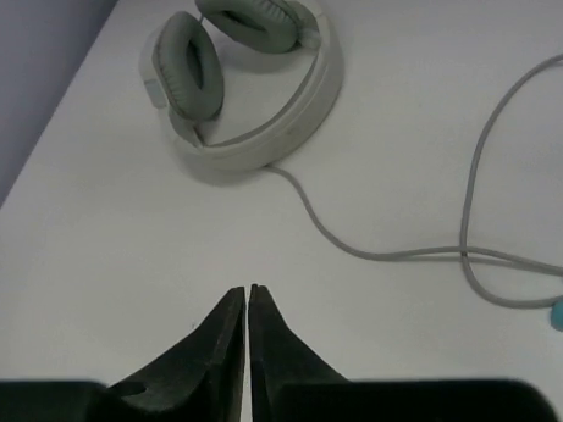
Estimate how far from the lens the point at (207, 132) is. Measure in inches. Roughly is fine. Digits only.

20

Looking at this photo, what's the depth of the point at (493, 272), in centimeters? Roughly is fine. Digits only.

31

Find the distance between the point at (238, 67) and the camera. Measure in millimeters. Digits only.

530

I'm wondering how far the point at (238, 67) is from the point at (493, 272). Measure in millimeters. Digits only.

346

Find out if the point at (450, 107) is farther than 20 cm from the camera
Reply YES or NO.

YES

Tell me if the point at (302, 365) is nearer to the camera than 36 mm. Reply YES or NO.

NO

